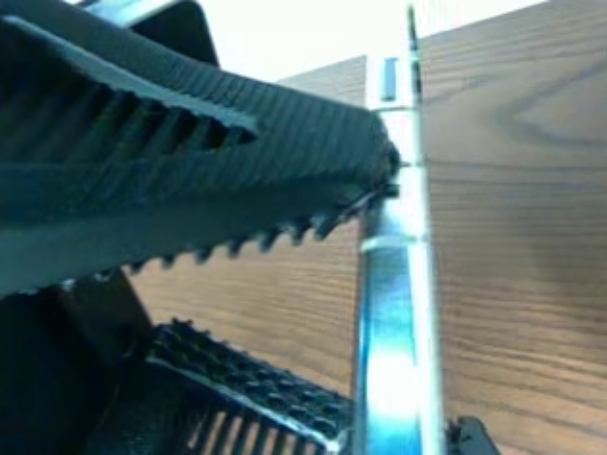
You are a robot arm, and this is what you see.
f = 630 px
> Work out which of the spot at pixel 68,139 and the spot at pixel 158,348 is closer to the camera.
the spot at pixel 68,139
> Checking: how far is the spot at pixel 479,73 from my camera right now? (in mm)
425 mm
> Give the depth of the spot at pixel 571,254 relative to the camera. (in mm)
299 mm
